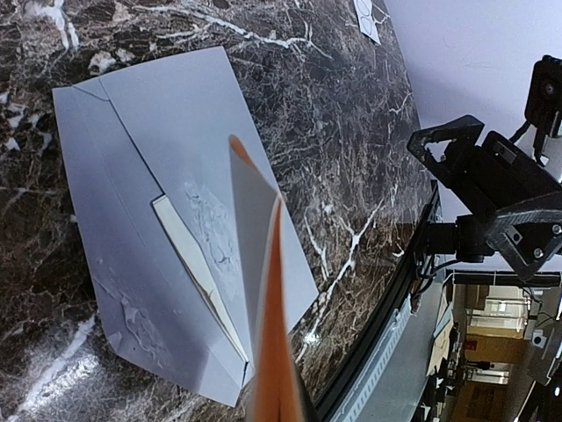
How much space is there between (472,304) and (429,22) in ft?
15.890

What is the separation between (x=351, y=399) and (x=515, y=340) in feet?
17.156

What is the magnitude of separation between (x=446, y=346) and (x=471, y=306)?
13.841ft

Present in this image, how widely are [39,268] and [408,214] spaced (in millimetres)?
505

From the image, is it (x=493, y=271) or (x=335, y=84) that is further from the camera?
(x=493, y=271)

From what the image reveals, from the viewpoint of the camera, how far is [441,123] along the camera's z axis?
59.8cm

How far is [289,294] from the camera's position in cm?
23.4

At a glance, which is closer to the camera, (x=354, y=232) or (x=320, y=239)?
(x=320, y=239)

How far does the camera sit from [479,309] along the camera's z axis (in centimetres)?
389.0

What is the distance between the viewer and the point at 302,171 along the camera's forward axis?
0.255 metres

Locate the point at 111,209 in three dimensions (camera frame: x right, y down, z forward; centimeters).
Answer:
(-8.1, -0.1, 13.5)

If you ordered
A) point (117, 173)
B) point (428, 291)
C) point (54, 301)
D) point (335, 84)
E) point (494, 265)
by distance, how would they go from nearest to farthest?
point (54, 301)
point (117, 173)
point (335, 84)
point (428, 291)
point (494, 265)

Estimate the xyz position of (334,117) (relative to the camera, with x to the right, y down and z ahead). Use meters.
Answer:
(0.063, -0.099, 0.300)

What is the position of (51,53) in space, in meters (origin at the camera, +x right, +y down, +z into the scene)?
(-0.110, -0.079, 0.107)

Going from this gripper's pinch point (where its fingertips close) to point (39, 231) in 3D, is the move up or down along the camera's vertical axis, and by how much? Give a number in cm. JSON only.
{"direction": "up", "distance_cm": 4.5}

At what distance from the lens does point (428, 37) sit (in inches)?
20.65

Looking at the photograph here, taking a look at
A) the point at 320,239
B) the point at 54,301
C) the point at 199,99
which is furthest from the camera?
the point at 320,239

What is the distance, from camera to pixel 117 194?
138 millimetres

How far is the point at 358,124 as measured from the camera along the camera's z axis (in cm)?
34.5

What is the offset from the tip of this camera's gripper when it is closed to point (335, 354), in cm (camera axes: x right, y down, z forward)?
(6.3, 9.8, 20.1)

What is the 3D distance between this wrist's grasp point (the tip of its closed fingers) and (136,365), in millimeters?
95

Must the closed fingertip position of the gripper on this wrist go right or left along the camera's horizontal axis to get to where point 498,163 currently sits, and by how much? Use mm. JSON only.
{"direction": "right", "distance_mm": 171}

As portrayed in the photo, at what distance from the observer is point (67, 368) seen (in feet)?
0.363

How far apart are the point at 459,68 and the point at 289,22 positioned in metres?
0.494

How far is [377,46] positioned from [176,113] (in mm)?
409

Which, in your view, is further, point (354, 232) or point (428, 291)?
point (428, 291)

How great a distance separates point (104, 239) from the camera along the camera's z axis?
0.131m
